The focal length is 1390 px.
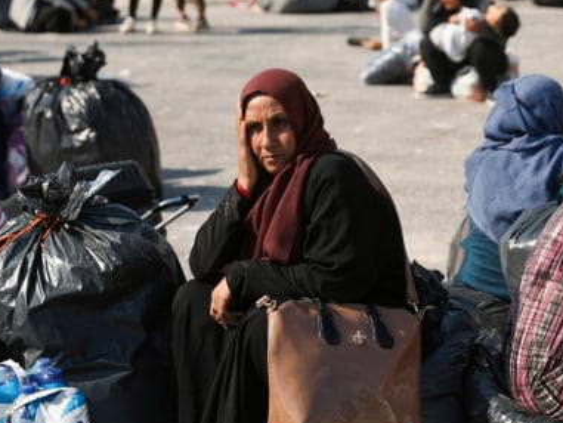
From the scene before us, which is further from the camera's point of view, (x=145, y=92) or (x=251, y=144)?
(x=145, y=92)

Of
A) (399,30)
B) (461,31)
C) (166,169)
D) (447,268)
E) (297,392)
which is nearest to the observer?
(297,392)

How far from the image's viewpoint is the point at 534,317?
3.80 m

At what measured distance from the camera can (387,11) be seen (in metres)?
12.1

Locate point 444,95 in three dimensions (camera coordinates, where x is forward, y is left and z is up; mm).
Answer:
(10474, -1230, 878)

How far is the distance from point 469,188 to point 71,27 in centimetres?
974

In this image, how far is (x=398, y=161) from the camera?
8283 mm

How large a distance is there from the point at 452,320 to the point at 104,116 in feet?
10.5

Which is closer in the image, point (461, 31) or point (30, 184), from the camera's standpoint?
point (30, 184)

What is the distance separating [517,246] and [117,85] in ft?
10.7

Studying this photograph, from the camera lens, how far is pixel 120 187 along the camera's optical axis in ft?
18.2

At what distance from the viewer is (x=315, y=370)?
3.72 m

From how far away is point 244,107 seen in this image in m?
4.00

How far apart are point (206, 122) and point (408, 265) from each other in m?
5.73

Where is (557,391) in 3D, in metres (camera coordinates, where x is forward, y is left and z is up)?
(3.77, -0.75, -0.49)

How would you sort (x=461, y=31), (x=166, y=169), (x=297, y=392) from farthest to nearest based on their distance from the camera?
(x=461, y=31) → (x=166, y=169) → (x=297, y=392)

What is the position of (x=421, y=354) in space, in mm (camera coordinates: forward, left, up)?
(3988, -403, -409)

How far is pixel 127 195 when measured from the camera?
220 inches

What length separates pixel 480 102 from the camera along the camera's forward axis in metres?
10.1

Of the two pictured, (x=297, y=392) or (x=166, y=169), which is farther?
(x=166, y=169)

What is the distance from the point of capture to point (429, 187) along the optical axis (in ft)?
25.0

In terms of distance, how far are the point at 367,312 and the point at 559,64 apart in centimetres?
877

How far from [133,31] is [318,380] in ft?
36.3
